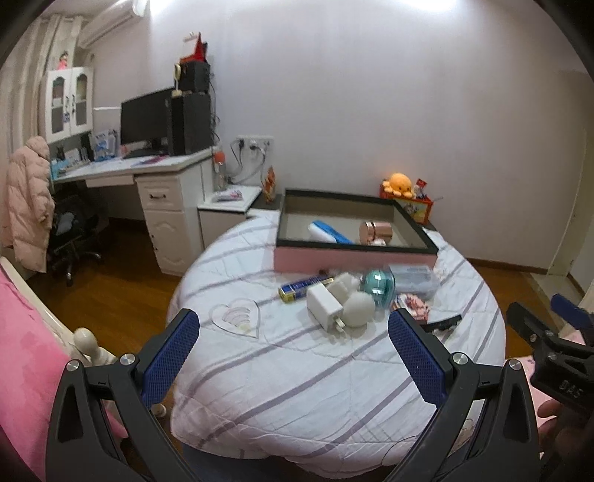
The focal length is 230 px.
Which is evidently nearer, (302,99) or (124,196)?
(302,99)

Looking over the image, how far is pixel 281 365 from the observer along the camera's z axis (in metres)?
0.22

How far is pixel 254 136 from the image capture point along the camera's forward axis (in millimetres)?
1360

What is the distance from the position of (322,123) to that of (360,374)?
1394 mm

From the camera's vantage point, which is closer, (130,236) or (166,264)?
(166,264)

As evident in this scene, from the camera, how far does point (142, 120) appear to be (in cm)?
117.2

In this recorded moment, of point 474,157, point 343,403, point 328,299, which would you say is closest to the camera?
point 343,403

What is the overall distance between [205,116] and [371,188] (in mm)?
1179

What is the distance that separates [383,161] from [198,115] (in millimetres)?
1191

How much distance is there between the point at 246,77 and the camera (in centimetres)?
115.2

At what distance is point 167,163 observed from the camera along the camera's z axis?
990 mm

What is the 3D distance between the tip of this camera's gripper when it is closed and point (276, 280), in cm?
21.1

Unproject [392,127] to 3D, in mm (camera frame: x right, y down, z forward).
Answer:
(642, -742, 1218)

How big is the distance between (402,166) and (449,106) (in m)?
0.59

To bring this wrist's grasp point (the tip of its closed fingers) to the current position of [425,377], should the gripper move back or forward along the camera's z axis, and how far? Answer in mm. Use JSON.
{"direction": "back", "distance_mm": 65}

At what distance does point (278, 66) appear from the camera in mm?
1102

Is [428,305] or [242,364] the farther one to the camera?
[428,305]

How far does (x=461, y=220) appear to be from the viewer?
1.44 meters

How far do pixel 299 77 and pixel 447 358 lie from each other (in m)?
1.51

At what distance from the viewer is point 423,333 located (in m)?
0.08

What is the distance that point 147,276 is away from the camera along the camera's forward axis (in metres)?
1.32

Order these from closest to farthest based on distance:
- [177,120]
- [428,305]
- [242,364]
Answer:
[242,364], [428,305], [177,120]

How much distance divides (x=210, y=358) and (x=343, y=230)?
1.200ft

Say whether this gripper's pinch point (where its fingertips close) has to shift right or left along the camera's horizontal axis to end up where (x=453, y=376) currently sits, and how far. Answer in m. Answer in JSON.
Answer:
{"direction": "right", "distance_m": 0.058}

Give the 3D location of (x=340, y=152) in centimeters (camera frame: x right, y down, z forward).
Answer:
(31.7, -58.8, 135.5)

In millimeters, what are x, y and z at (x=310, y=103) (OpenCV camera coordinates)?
(121, -868, 1213)

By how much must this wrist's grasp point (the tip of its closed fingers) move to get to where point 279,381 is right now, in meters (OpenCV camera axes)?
(-0.012, 0.105, 0.072)
